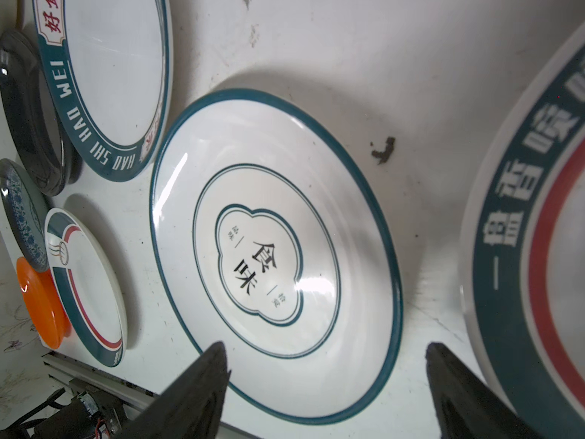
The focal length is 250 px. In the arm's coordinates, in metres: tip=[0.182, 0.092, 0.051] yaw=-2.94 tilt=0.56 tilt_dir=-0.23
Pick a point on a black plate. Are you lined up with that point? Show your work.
Black plate: pixel (46, 153)
Spot straight below the gripper: (362, 295)
Error right in the picture ≈ -0.369 m
Error up in the picture ≈ 0.062 m
Picture right, in the arm's axes = (cos(yaw), sin(yaw)) = (cos(-2.94), sin(-2.94)) = (-0.980, -0.200)
Picture up, in the arm's axes = (-sin(yaw), cos(yaw)) = (0.200, -0.980)
Move = error right × picture right + error up × picture up = -0.369 × (-0.980, -0.200) + 0.062 × (0.200, -0.980) = (0.374, 0.013) m
New position = tip + move = (0.182, 0.092) + (0.374, 0.013) = (0.556, 0.105) m
Distance to move = √(0.374² + 0.013²) = 0.374 m
Lined up (within 0.02 m)? 0.374 ≥ 0.02, so no
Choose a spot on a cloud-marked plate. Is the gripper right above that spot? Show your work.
Cloud-marked plate: pixel (273, 244)
Spot straight below the gripper: (362, 295)
Error right in the picture ≈ -0.057 m
Error up in the picture ≈ 0.017 m
Picture right, in the arm's axes = (cos(yaw), sin(yaw)) = (cos(-2.94), sin(-2.94)) = (-0.980, -0.200)
Picture up, in the arm's axes = (-sin(yaw), cos(yaw)) = (0.200, -0.980)
Move = error right × picture right + error up × picture up = -0.057 × (-0.980, -0.200) + 0.017 × (0.200, -0.980) = (0.059, -0.005) m
New position = tip + move = (0.182, 0.092) + (0.059, -0.005) = (0.241, 0.087) m
Distance to move = √(0.059² + (-0.005)²) = 0.059 m
Lined up (within 0.02 m)? 0.059 ≥ 0.02, so no
